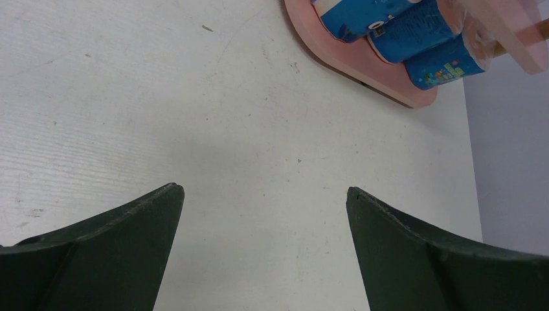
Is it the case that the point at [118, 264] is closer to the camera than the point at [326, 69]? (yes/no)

yes

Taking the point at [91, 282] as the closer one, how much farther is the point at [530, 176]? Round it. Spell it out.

twenty-one inches

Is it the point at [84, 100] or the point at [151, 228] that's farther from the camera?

the point at [84, 100]

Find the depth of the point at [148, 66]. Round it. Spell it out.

ten inches

